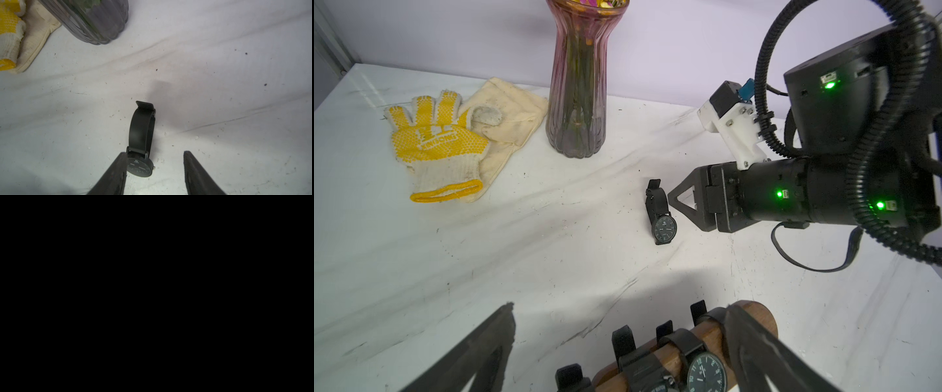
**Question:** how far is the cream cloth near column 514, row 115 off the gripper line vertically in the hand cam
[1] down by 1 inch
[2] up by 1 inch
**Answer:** [2] up by 1 inch

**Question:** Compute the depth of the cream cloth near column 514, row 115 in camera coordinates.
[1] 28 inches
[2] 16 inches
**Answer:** [2] 16 inches

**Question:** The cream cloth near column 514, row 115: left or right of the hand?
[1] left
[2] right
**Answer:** [1] left

